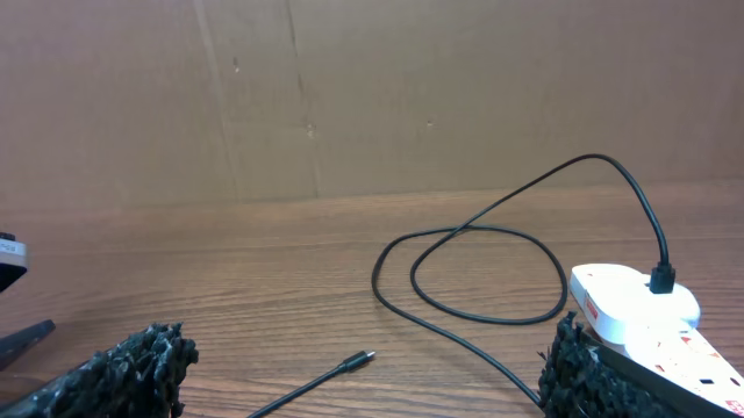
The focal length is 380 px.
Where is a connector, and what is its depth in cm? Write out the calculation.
Position in the image: (663, 273)
Opposite edges: (660, 293), (665, 264)
Apparent size = √((665 - 660)² + (293 - 264)²) = 29 px
True size ≈ 2.3 cm
Distance from the camera = focal length × true size / apparent size = 380 × 2.3 / 29 = 30.1 cm
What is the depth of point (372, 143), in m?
0.61
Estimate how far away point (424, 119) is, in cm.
59.1
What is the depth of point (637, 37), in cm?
51.4
